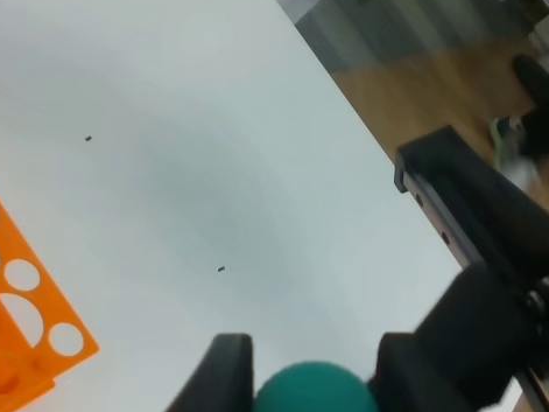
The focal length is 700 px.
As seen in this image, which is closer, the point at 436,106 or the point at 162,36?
the point at 162,36

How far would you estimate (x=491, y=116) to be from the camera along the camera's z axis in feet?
11.207

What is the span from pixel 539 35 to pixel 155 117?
4.772 metres

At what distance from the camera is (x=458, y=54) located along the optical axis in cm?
359.8

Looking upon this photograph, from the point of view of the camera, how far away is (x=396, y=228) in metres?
0.682

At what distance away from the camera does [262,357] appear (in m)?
0.469

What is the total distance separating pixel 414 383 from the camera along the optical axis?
0.326 ft

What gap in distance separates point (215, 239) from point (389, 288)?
19.0cm

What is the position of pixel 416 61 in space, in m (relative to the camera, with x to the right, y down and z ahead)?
(0.634, -0.644, 3.151)

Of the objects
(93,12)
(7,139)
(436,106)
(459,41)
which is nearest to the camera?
(7,139)

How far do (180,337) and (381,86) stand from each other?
7.963ft

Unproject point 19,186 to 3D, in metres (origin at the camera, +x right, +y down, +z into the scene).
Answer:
(-0.148, -0.011, 0.417)

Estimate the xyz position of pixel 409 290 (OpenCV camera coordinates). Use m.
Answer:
(0.123, 0.076, 0.638)

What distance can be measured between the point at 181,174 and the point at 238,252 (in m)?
0.070

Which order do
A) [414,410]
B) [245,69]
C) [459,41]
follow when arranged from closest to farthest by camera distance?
[414,410]
[245,69]
[459,41]

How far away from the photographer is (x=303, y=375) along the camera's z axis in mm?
107

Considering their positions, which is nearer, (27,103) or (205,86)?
(27,103)

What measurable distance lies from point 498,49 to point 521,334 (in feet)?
13.961

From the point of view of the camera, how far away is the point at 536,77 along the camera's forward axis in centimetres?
416.1

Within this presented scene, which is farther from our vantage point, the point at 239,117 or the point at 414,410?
the point at 239,117

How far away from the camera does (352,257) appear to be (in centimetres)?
60.4

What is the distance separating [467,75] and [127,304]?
3.343m

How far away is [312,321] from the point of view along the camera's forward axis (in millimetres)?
522
